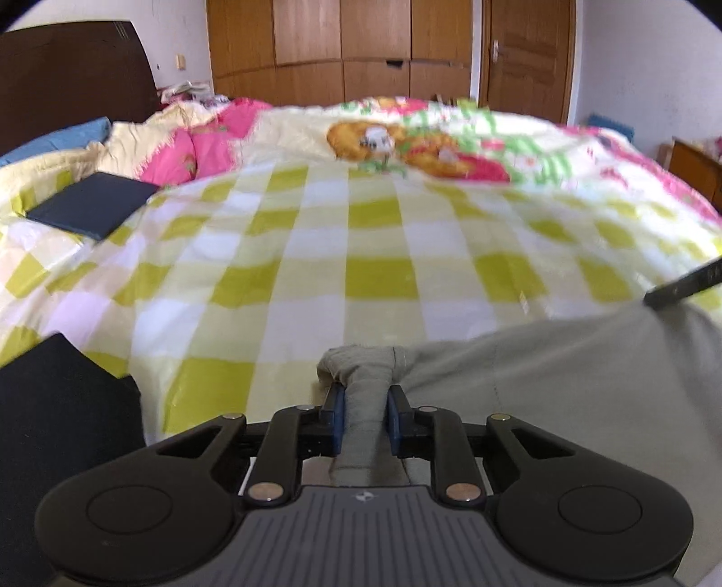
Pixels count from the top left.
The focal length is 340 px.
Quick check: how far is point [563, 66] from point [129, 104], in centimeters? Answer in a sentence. Taking depth into account, point [563, 66] and point [129, 104] are 316.8 cm apart.
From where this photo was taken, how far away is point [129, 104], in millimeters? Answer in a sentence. In camera coordinates, point [129, 104] has a depth of 774 mm.
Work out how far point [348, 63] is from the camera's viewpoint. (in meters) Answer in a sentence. Along the camera's viewing axis, point [348, 63] is 1.665 m out.
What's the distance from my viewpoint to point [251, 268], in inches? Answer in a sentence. From where the picture was taken, point [251, 268] is about 11.0 in away.
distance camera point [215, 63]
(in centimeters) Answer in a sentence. The estimated depth of point [215, 63] from the camera is 158.0 cm.
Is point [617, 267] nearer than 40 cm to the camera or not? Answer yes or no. Yes
